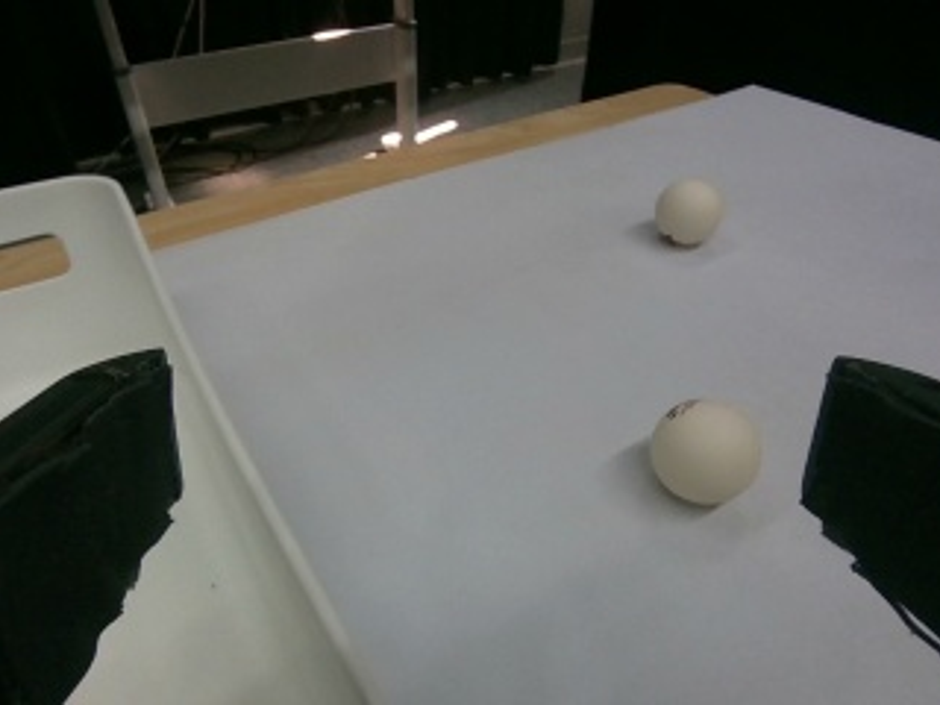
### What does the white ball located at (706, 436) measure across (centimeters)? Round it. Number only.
4

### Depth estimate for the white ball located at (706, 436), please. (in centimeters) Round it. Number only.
23

